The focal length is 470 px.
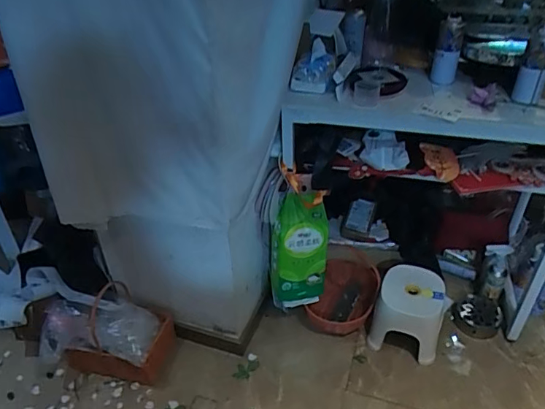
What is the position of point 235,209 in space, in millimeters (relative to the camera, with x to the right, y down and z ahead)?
(-93, 14, 1174)

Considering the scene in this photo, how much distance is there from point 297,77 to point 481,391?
1.024 metres

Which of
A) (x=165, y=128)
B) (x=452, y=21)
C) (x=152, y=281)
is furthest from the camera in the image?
(x=152, y=281)

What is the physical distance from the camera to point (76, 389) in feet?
4.382

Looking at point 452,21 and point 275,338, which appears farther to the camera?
point 275,338

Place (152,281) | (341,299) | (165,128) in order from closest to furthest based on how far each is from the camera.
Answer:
1. (165,128)
2. (152,281)
3. (341,299)

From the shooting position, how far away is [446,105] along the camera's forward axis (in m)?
1.172

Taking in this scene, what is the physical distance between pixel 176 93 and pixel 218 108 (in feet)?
0.497

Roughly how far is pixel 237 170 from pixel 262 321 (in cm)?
56.7

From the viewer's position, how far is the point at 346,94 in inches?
48.60

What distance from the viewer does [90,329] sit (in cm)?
130.3

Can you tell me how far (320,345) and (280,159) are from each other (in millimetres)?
601

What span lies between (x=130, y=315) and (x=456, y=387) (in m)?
0.954

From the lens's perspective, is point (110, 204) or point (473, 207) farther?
point (473, 207)

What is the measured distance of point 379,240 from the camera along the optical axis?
5.318ft

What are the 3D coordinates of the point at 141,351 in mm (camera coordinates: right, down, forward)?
(-355, 399, 1272)

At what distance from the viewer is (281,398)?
132.4cm

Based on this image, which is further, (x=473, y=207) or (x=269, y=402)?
(x=473, y=207)

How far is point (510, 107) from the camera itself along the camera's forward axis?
113.5 centimetres

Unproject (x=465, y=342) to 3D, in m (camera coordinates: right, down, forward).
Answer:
(0.594, 0.426, 1.446)

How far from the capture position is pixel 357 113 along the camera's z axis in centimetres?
118.7

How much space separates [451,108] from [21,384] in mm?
1399

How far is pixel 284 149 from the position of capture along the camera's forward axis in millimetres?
1259
